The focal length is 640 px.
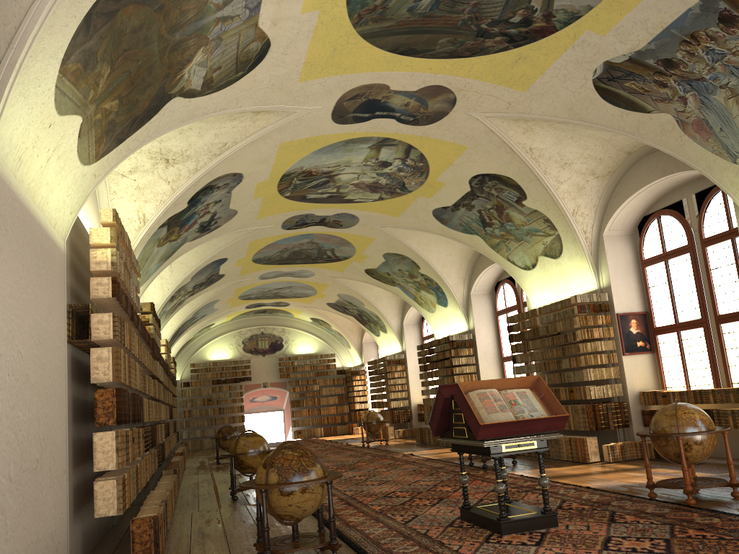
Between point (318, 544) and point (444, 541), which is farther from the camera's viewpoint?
point (444, 541)

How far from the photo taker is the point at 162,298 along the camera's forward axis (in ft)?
65.9

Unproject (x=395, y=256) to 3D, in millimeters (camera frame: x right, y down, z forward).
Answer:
(942, -1193, 22888)

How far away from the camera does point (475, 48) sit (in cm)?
1070

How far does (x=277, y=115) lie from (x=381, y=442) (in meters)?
17.7

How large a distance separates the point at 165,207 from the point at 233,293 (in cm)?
1684

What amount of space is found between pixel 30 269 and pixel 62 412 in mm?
2065

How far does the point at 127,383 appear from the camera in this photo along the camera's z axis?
372 inches

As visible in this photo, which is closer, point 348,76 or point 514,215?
point 348,76

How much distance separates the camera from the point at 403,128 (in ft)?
44.7

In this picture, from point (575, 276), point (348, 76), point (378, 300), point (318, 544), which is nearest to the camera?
point (318, 544)

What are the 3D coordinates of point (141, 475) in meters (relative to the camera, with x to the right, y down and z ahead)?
(-3.85, 3.14, 10.79)

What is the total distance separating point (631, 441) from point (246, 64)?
11.2 m

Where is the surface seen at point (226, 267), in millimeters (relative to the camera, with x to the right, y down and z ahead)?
(-5124, -780, 22889)

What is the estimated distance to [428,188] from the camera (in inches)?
664

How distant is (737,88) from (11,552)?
11.1 metres

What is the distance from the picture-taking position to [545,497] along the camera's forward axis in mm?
8288

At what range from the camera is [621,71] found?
34.9ft

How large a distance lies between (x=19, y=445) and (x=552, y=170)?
39.5 ft

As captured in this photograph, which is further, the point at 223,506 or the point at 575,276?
the point at 575,276

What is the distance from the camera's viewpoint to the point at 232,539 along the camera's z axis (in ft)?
31.1

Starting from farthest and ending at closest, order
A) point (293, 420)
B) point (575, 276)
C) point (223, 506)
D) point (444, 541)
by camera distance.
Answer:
point (293, 420)
point (575, 276)
point (223, 506)
point (444, 541)

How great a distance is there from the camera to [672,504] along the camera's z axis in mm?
8943
